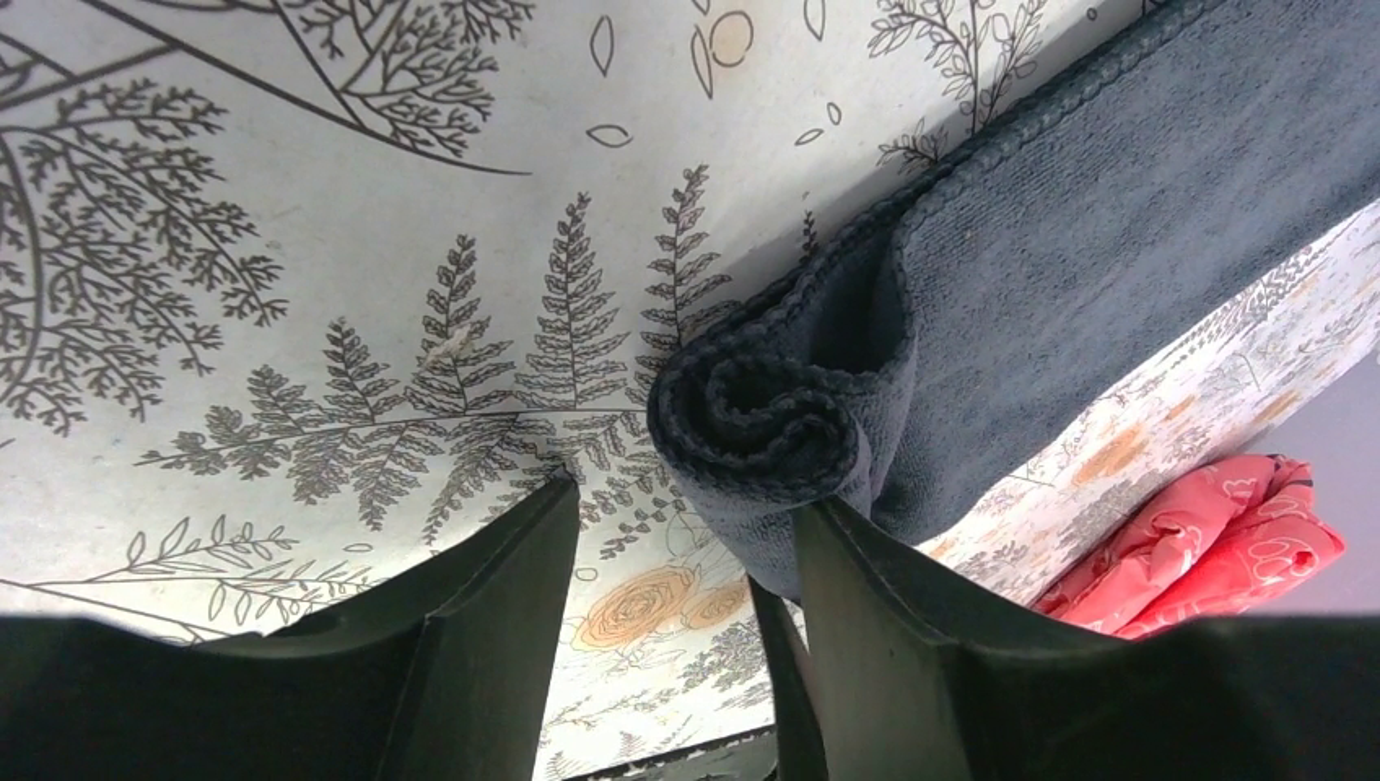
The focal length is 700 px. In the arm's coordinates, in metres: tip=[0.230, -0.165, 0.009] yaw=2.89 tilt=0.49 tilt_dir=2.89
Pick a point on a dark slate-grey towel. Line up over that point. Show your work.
Dark slate-grey towel: at (917, 358)
Going straight down, the gripper lands at: (656, 449)
Gap right in the image ≈ 0.053 m
Gap up in the image ≈ 0.020 m
Image right, in the arm's axes = (cos(yaw), sin(yaw)) = (cos(2.89), sin(2.89)) = (-0.969, 0.249)
Image up, in the arm's axes = (-sin(yaw), cos(yaw)) = (-0.249, -0.969)
Move = gap right × image right + gap up × image up = 0.053 × (-0.969, 0.249) + 0.020 × (-0.249, -0.969) = (-0.056, -0.006) m
New position = tip + move = (0.230, -0.165) + (-0.056, -0.006) = (0.174, -0.171) m
Length of the move = √((-0.056)² + (-0.006)²) = 0.056 m
Lined up before the move (within 0.02 m)? 0.056 ≥ 0.02, so no
